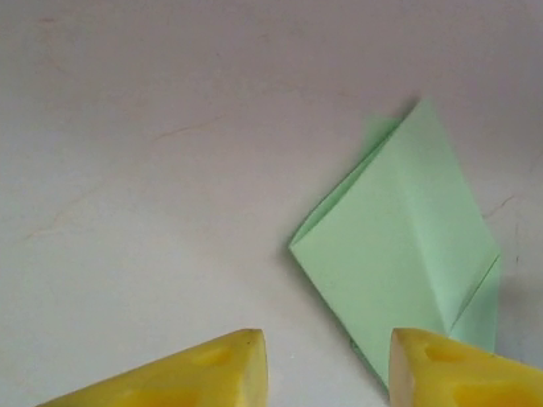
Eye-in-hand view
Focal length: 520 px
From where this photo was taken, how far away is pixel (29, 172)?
about 0.149 metres
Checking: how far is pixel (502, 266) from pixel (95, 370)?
about 0.207 metres
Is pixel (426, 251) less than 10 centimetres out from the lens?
no
